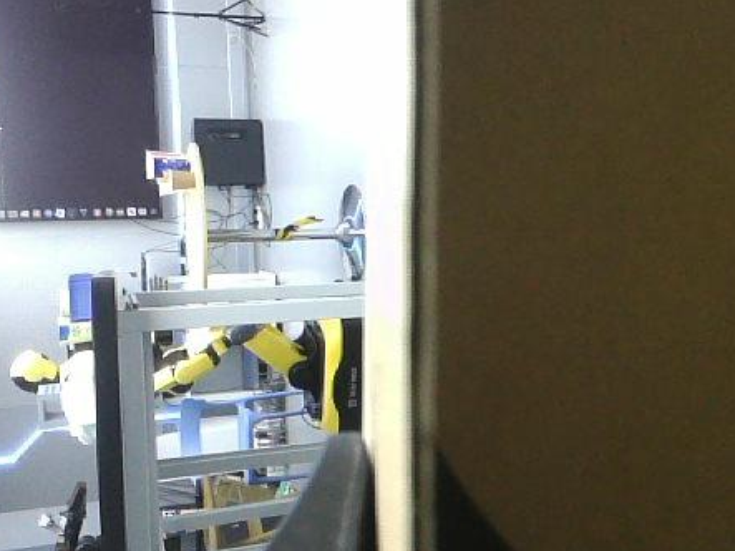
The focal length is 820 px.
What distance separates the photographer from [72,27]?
5.21 metres

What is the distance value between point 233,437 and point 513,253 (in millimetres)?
4921

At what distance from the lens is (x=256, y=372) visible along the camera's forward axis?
4788 mm

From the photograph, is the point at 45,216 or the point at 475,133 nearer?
the point at 475,133

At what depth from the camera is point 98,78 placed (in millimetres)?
5287

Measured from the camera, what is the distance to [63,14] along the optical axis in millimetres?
5184

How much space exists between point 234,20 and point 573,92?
557.4 centimetres

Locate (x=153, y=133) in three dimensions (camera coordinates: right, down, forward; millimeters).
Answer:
(-1403, -932, 5408)

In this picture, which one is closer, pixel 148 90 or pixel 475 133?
pixel 475 133

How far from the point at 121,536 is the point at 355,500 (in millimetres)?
1785

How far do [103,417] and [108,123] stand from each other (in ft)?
13.29

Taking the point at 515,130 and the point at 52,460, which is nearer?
the point at 515,130

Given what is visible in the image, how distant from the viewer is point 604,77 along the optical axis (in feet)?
0.29

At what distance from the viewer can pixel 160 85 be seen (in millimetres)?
5375

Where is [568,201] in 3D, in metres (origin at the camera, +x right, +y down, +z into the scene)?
(0.022, -0.008, 0.090)

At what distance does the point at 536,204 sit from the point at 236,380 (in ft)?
15.82

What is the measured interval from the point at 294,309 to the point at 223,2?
4.11 metres

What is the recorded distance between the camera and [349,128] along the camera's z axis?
415.4 centimetres

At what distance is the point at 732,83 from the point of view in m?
0.09

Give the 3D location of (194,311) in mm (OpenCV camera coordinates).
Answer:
(-359, 74, 1711)

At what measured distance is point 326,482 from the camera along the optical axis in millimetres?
99
